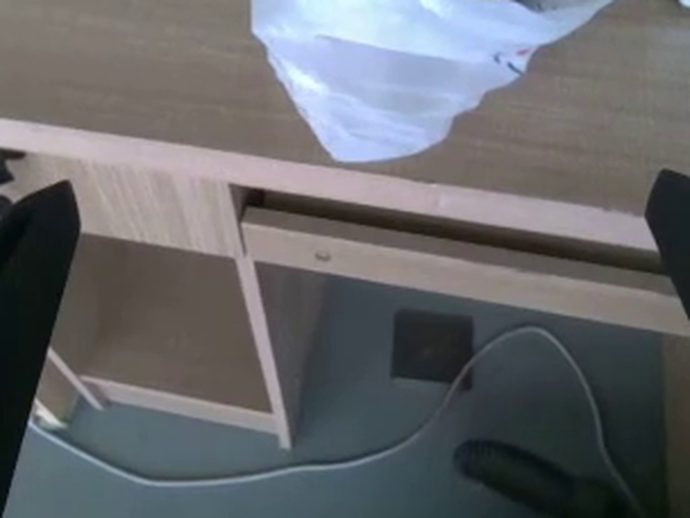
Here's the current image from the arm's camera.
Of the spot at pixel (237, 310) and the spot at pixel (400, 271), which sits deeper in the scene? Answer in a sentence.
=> It would be the spot at pixel (237, 310).
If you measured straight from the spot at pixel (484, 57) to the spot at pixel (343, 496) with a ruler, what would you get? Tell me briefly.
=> Roughly 77.1 cm.
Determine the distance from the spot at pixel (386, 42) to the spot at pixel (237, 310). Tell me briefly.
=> About 70.9 cm.
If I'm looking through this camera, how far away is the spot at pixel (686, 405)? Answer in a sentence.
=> It's 98.7 cm away.
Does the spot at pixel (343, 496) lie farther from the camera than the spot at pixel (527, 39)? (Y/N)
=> Y
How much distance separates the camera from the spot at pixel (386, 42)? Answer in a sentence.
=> It's roughly 31.7 cm from the lens.
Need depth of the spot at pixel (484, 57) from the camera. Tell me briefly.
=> 34.5 cm, roughly.
